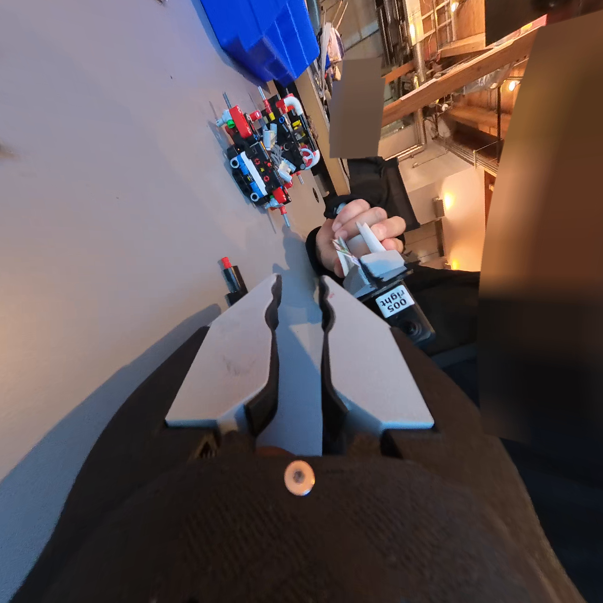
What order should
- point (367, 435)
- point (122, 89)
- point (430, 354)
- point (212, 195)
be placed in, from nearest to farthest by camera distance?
point (367, 435), point (122, 89), point (212, 195), point (430, 354)

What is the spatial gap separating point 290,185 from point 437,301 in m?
0.277

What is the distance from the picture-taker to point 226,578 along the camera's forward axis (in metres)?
0.039

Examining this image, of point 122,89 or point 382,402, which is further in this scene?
point 122,89

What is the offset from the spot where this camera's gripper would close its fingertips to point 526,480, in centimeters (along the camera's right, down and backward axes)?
(19.5, 17.1, -6.8)

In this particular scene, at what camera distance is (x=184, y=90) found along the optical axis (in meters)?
0.196

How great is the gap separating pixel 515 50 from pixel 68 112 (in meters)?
4.420

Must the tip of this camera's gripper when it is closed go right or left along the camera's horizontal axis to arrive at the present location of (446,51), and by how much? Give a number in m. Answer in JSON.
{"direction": "right", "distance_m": 2.842}

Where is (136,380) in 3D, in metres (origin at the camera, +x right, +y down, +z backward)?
(-0.066, 0.032, -0.101)

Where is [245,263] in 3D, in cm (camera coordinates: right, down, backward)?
(-4.5, -3.1, -20.4)

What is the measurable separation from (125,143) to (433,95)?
415.3 cm

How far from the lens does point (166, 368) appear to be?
0.255 ft

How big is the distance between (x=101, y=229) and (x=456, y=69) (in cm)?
442.1

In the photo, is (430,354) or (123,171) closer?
(123,171)

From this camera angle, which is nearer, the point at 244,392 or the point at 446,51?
the point at 244,392

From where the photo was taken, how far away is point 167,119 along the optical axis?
0.166 meters

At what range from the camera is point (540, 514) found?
0.202 metres

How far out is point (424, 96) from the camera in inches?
120.66

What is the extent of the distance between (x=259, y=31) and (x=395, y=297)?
338 millimetres

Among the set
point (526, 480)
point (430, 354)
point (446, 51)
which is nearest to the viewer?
point (526, 480)

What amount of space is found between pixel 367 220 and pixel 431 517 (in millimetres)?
262

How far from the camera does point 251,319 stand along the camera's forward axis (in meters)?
0.097

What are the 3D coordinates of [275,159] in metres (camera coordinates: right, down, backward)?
(-0.026, -0.144, -0.255)

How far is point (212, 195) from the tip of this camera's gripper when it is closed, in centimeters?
10.0

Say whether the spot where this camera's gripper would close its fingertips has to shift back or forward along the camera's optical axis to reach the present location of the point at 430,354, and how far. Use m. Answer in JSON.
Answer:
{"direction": "forward", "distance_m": 0.185}

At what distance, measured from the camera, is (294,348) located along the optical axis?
0.244 m

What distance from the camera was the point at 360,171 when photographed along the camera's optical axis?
116.1cm
